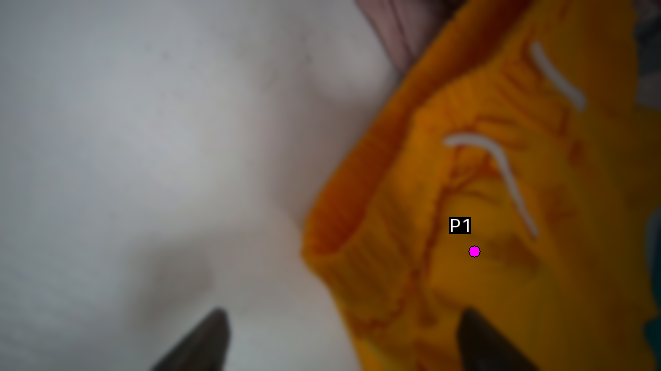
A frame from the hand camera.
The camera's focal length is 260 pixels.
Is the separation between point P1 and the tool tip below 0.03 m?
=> No
